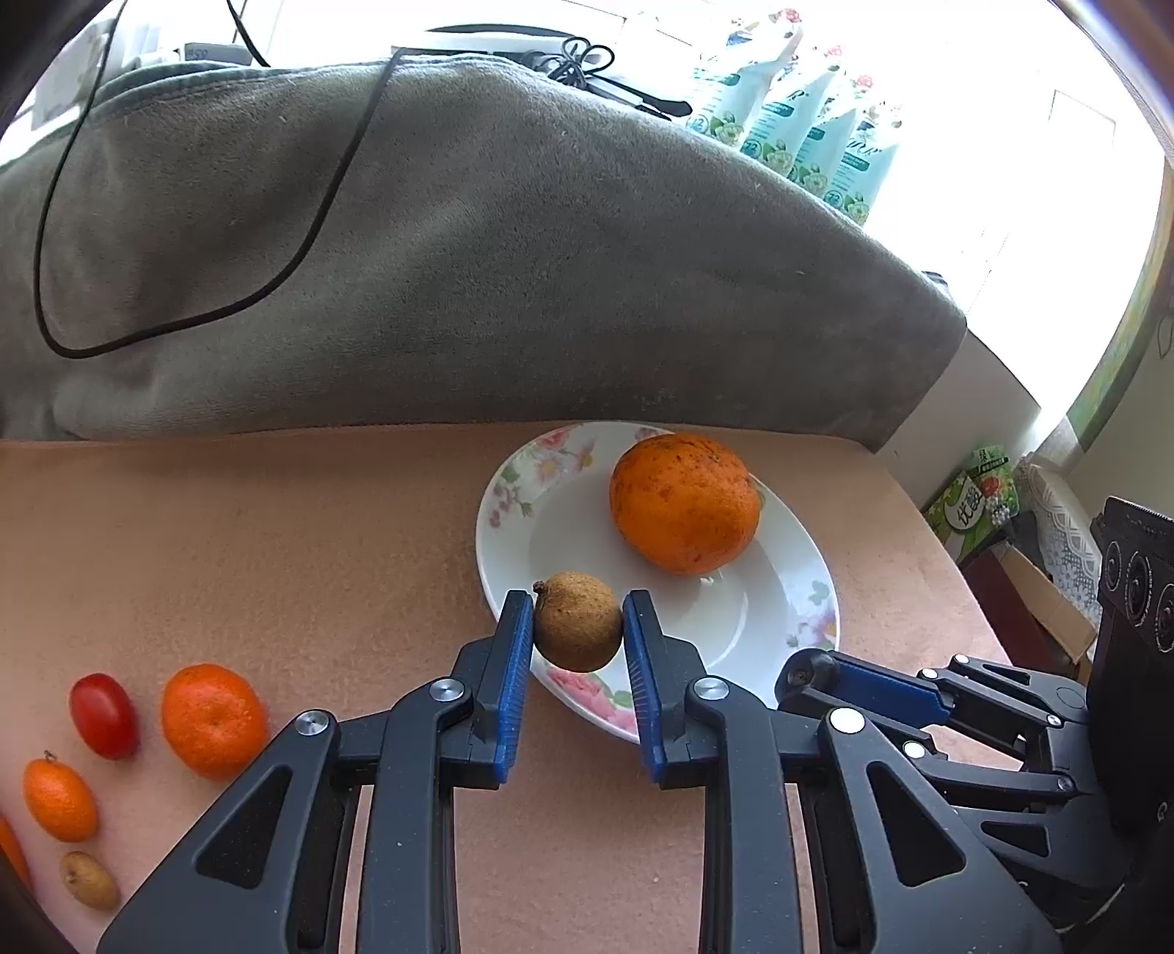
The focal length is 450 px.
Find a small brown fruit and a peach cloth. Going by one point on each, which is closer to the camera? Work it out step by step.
Small brown fruit: pixel (577, 621), depth ~ 11.2 cm
Peach cloth: pixel (294, 551), depth ~ 16.8 cm
Depths: 11.2 < 16.8
Answer: small brown fruit
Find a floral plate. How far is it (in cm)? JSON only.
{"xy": [514, 544], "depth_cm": 18.4}
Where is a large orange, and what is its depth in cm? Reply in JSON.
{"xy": [684, 501], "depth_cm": 18.1}
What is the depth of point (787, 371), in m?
0.28
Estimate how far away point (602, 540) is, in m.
0.22
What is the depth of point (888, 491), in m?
0.35
